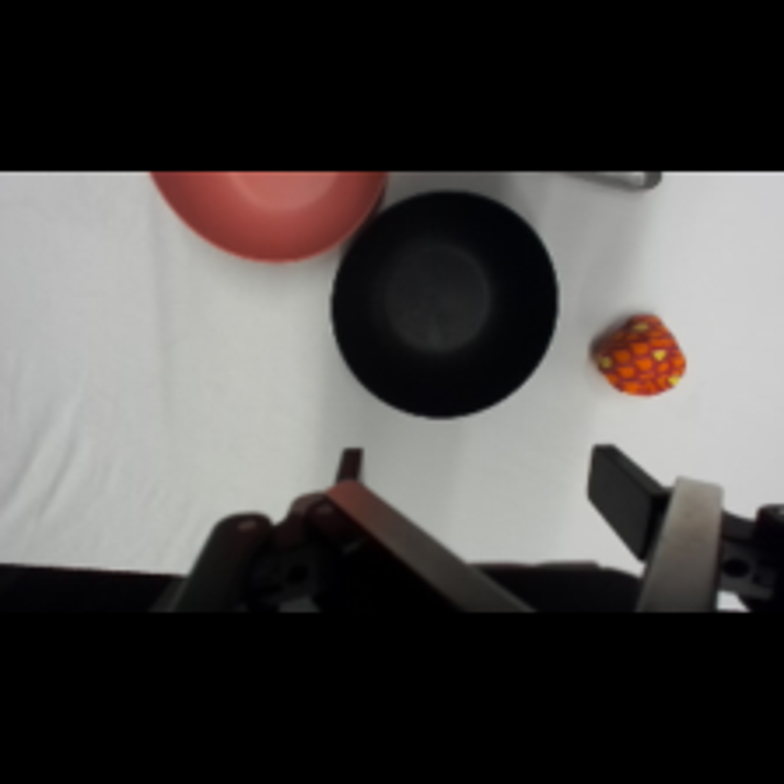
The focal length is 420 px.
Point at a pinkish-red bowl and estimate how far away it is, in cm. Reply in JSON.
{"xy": [267, 208], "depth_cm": 35.6}
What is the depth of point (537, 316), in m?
0.343
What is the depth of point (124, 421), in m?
0.423
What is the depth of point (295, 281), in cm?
37.8
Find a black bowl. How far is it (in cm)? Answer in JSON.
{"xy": [446, 302], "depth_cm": 38.1}
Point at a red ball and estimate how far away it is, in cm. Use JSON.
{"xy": [638, 355], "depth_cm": 34.5}
